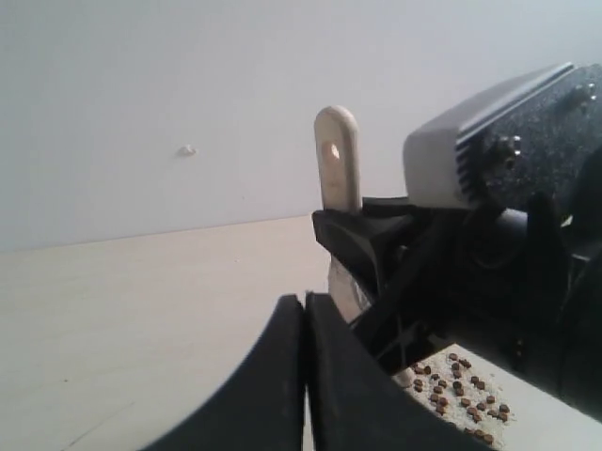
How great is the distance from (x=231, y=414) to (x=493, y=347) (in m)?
0.11

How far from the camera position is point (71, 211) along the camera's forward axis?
640 millimetres

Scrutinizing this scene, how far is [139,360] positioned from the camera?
439 mm

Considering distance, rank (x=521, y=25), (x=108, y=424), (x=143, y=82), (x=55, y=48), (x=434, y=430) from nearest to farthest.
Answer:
(x=434, y=430) → (x=108, y=424) → (x=55, y=48) → (x=143, y=82) → (x=521, y=25)

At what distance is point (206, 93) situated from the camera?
64.5cm

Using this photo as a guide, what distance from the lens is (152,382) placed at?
41.3cm

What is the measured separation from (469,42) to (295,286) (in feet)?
1.65

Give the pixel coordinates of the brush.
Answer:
(338, 169)

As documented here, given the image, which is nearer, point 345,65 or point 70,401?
point 70,401

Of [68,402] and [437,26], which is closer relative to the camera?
[68,402]

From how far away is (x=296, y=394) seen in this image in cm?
7.5

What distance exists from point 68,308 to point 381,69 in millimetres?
547

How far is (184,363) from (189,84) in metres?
0.37

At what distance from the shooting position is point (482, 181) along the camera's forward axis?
0.432ft

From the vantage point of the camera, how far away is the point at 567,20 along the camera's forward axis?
0.82 m

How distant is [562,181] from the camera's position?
13.8cm

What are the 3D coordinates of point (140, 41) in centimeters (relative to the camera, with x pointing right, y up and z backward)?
(-20.0, 20.5, -58.8)

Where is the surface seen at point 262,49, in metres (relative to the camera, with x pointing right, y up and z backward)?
(-0.051, 0.217, -0.648)
